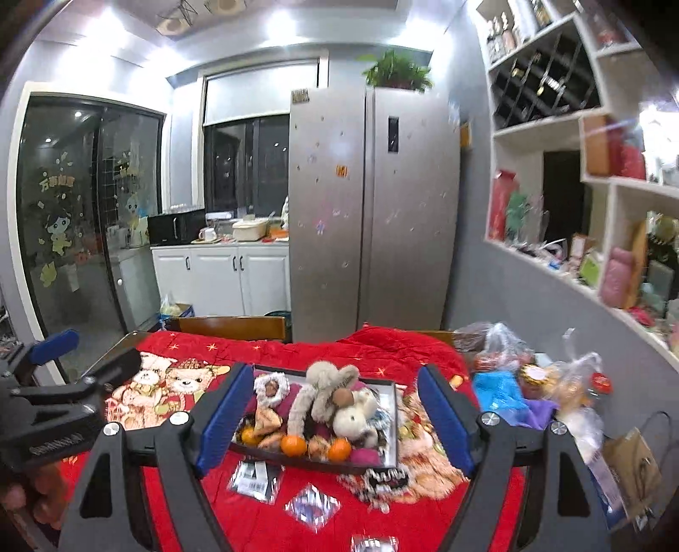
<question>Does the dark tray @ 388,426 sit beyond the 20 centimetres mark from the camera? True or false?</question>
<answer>true</answer>
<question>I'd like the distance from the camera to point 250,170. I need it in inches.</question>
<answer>80.1 inches</answer>
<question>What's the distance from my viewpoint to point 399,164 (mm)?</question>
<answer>1159 millimetres</answer>
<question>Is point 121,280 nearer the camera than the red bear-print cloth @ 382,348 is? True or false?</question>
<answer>false</answer>
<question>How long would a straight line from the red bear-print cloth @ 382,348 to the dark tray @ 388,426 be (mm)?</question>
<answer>271 millimetres</answer>
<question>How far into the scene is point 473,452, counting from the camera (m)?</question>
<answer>0.064 metres</answer>
